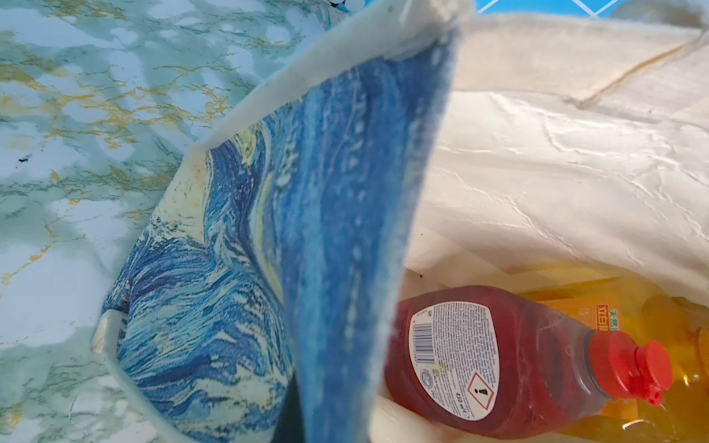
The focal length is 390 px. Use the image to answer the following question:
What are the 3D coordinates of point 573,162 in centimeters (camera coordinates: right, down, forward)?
(11.0, -3.0, 20.9)

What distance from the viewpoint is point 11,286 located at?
0.754 feet

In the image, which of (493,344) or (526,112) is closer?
(526,112)

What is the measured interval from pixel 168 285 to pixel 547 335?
0.239 meters

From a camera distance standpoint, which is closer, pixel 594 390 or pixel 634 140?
pixel 634 140

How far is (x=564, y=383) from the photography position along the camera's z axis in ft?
0.839

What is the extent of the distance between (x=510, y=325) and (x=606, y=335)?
0.053 metres

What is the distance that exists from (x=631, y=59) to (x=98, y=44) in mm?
346

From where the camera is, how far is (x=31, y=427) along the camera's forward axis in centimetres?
22.7

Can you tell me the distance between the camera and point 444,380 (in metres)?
0.308

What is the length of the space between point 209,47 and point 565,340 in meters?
0.350

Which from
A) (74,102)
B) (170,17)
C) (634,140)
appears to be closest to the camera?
(634,140)

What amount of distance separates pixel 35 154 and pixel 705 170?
38.3 centimetres

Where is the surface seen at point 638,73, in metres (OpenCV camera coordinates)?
(0.080, -0.040, 0.115)

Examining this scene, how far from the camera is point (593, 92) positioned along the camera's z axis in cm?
12.5

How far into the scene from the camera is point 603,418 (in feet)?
0.925

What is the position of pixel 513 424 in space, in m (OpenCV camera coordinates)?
(0.100, 0.120, 0.287)

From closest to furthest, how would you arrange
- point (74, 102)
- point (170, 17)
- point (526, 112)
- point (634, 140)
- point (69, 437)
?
1. point (526, 112)
2. point (634, 140)
3. point (69, 437)
4. point (74, 102)
5. point (170, 17)

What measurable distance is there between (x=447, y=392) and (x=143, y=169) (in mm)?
274

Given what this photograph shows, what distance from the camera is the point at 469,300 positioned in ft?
1.014

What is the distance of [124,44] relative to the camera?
293 millimetres

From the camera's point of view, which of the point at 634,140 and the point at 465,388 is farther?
the point at 465,388

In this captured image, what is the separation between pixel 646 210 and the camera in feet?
0.789
